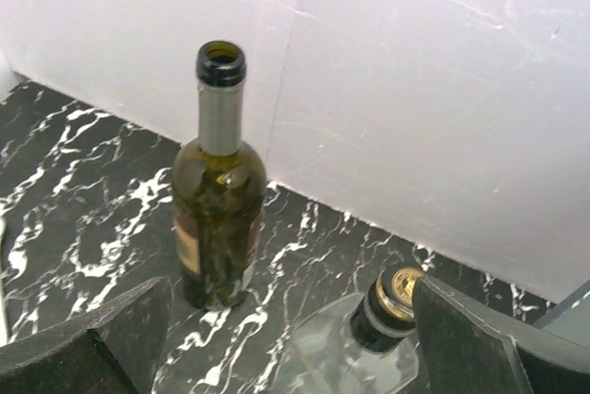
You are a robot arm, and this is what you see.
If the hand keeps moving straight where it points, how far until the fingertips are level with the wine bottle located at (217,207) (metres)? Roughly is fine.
0.13 metres.
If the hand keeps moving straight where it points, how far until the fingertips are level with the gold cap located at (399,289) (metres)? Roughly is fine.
0.02 metres.
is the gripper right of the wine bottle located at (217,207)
Yes.
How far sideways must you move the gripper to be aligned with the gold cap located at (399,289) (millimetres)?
Right 47 millimetres.
